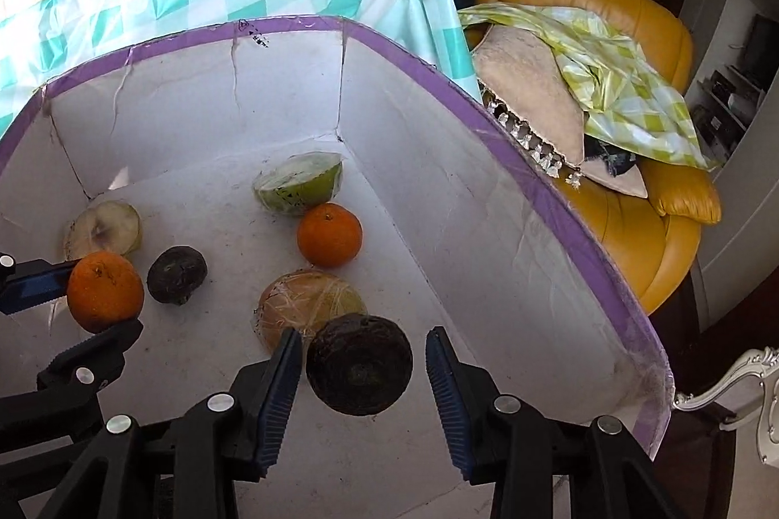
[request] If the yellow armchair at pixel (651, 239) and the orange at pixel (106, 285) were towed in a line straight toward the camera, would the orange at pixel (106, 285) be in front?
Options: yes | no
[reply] yes
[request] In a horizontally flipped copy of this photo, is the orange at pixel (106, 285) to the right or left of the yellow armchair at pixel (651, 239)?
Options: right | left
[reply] right
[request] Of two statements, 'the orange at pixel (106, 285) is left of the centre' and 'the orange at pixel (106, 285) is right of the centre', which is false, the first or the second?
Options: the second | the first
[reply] the second
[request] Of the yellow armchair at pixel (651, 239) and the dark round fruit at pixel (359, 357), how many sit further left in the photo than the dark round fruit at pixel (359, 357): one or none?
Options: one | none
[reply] none
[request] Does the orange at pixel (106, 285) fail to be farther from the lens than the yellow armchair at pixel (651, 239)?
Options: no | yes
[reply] yes
